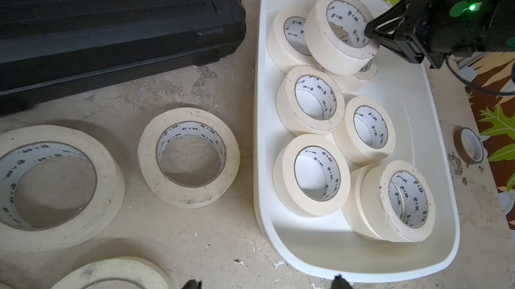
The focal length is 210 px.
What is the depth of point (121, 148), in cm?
26.4
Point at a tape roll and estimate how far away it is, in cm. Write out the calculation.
Location: (50, 139)
Edges: (45, 125), (45, 249)
Size in the image = 249 - 125 = 124 px
Actual size ≈ 11.3 cm
Distance from the camera = focal length × actual size / size in the image = 210 × 11.3 / 124 = 19.1 cm
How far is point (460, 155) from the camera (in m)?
0.537
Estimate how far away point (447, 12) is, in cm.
24.2
